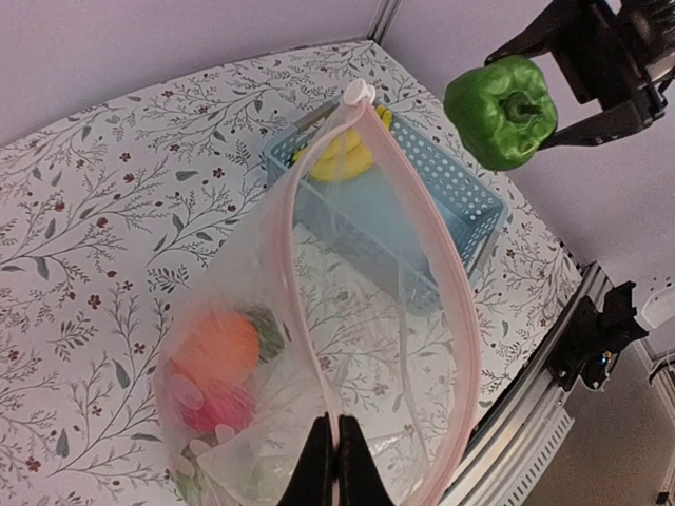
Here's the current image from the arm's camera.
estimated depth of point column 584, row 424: 44.4 cm
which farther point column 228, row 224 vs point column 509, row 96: point column 228, row 224
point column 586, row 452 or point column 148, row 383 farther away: point column 586, row 452
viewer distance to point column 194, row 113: 50.7 cm
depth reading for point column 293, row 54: 64.3 cm
